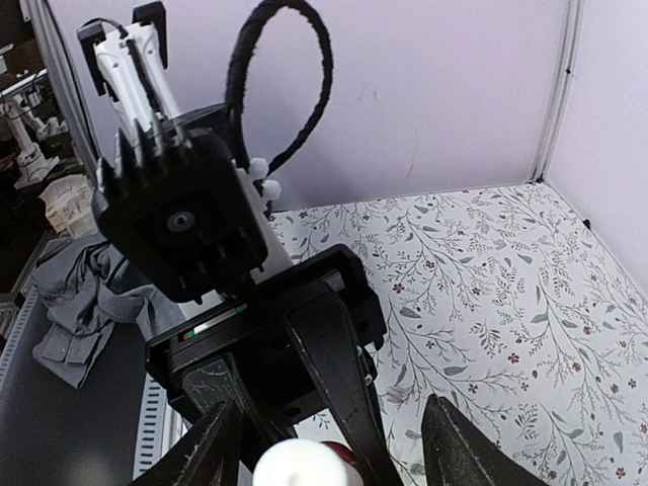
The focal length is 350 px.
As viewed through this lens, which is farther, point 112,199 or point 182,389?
point 182,389

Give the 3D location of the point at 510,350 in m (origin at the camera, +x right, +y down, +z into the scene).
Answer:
(0.262, 0.154, 0.423)

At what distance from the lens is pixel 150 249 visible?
81 mm

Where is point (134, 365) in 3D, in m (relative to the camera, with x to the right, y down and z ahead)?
(-0.288, 0.186, 0.443)

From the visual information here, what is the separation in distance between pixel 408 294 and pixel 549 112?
0.566m

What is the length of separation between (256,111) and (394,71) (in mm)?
271

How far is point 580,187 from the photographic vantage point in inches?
24.51

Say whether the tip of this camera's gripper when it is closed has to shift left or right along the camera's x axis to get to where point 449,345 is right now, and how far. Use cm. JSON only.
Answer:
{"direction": "right", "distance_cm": 17.0}

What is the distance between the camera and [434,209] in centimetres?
66.4

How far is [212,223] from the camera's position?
8.6 cm

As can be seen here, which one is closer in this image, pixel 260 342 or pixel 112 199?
pixel 112 199

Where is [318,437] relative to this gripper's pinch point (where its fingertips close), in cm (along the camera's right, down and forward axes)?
(-0.9, 18.0, 27.1)

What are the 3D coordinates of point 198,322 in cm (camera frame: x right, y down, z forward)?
(-5.1, 3.3, 13.1)

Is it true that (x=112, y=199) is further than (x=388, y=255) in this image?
No

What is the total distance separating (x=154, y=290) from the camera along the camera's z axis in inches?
17.81

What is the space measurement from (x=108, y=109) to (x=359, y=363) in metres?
0.683

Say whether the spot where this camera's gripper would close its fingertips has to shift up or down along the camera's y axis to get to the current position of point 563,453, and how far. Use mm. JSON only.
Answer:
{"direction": "down", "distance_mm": 210}

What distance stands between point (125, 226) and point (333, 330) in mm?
75

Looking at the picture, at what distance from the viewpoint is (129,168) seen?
6.8 centimetres

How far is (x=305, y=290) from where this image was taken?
0.434 feet

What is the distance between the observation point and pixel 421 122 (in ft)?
2.175

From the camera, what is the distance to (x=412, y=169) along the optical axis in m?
0.737

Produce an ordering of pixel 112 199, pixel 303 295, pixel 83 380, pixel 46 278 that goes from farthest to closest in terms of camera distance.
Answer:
pixel 46 278, pixel 83 380, pixel 303 295, pixel 112 199

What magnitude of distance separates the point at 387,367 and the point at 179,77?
1.934 ft

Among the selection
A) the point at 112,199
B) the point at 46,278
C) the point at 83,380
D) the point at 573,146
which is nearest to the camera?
the point at 112,199

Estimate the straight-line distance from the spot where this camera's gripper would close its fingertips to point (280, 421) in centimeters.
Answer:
3.3

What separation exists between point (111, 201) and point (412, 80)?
2.134 feet
